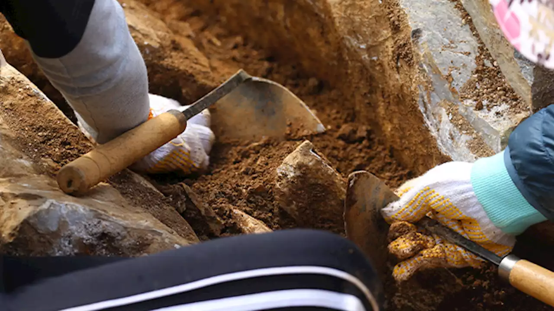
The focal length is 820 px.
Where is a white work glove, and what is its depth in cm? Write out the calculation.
Location: (180, 146)
Endpoints: (81, 129), (213, 143)
Apparent span = √((213 − 81)² + (143 − 129)²) = 133 px
Actual span ≈ 15.7 cm
Distance from the camera = focal length × actual span / apparent span = 820 × 15.7 / 133 = 96.8 cm
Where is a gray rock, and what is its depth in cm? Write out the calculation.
Location: (311, 190)
Endpoints: (291, 153), (336, 232)
Apparent span = √((336 − 291)² + (232 − 153)²) = 91 px
Actual span ≈ 10.2 cm
Distance from the camera = focal length × actual span / apparent span = 820 × 10.2 / 91 = 91.9 cm
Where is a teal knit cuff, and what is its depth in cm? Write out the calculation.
Location: (502, 196)
Endpoints: (478, 160), (524, 230)
Apparent span = √((524 − 478)² + (230 − 160)²) = 84 px
Actual span ≈ 8.9 cm
Distance from the camera = focal length × actual span / apparent span = 820 × 8.9 / 84 = 86.9 cm
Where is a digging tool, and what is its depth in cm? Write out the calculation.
Location: (232, 120)
Endpoints: (59, 171), (298, 98)
Apparent span = √((298 − 59)² + (171 − 98)²) = 250 px
Actual span ≈ 30.3 cm
Distance from the camera = focal length × actual span / apparent span = 820 × 30.3 / 250 = 99.4 cm
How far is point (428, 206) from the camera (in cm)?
90.7
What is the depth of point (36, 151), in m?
0.84
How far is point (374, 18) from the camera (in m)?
1.02
